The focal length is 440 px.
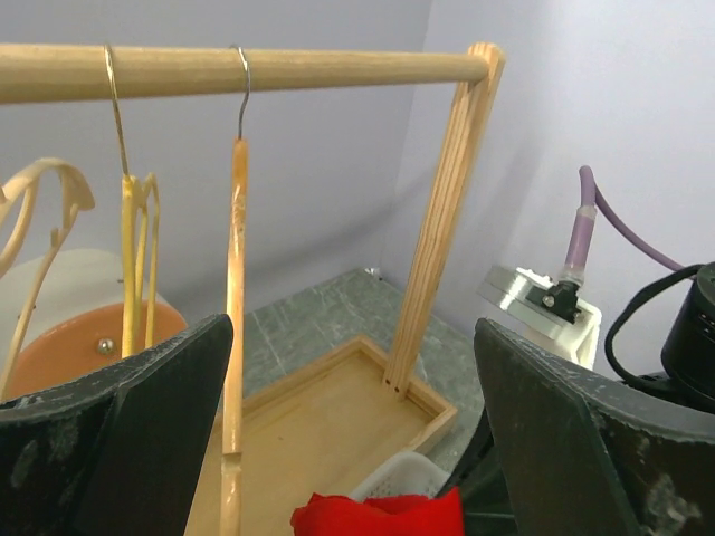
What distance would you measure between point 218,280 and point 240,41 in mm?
421

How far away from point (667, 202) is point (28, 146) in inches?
34.89

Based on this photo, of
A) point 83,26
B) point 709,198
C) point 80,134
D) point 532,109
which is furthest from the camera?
point 532,109

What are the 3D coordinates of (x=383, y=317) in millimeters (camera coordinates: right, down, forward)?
(62, 105, 988)

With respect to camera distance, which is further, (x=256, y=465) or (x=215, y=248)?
(x=215, y=248)

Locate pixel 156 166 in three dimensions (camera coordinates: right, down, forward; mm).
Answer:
(-298, -156, 650)

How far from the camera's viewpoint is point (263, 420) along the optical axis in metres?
0.712

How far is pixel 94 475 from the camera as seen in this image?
0.067 meters

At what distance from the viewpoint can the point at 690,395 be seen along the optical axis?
232mm

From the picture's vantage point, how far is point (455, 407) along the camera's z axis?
0.802m

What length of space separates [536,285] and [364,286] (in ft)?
2.807

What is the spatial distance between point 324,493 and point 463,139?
525 mm

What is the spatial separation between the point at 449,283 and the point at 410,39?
0.523 metres

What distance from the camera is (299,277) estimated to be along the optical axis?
100.2cm

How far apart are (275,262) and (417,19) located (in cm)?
56.2

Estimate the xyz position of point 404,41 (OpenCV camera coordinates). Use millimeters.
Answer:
(96, -451, 855)

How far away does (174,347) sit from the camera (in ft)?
0.369

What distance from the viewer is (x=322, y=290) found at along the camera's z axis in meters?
1.039

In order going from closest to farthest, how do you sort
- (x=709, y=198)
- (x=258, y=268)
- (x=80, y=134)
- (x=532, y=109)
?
(x=80, y=134)
(x=709, y=198)
(x=532, y=109)
(x=258, y=268)

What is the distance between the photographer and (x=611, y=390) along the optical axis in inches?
3.50

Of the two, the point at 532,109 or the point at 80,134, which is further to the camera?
the point at 532,109

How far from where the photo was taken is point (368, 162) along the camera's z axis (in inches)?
37.82

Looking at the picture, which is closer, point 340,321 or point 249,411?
point 249,411
